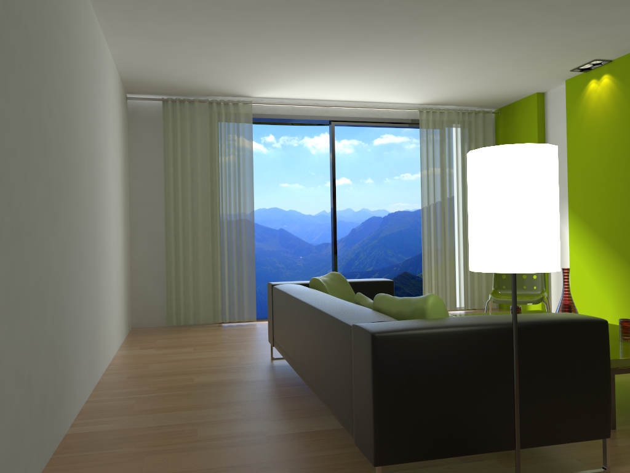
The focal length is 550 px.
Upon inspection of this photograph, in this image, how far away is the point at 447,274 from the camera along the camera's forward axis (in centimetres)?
695

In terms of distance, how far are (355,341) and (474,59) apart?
3912 millimetres

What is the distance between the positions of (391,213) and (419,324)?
11021mm

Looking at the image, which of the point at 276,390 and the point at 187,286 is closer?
the point at 276,390

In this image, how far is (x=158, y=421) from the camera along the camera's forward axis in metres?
2.94

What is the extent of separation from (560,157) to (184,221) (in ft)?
14.2

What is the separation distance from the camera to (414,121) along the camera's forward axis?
6991 millimetres

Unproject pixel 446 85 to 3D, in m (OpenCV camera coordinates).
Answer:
(1.46, -1.67, 6.02)

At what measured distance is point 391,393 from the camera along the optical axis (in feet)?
6.42

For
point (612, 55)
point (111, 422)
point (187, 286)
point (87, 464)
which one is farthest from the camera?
point (187, 286)

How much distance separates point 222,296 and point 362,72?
115 inches

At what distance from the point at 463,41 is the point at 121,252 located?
371 centimetres

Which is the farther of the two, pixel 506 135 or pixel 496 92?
pixel 506 135

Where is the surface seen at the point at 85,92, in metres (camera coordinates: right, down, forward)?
(-1.48, -0.92, 3.51)

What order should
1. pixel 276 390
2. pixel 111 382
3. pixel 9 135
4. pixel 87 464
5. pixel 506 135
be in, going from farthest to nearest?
pixel 506 135
pixel 111 382
pixel 276 390
pixel 87 464
pixel 9 135

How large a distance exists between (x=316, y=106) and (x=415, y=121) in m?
1.35

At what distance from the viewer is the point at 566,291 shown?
11.6 ft

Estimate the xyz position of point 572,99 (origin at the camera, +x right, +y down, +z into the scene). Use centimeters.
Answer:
(275, -146, 582)

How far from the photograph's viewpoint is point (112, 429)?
2826 mm

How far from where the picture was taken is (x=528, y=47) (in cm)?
485

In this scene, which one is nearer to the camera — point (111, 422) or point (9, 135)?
point (9, 135)

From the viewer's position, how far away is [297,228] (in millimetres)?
12961

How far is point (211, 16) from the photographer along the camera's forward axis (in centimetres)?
407
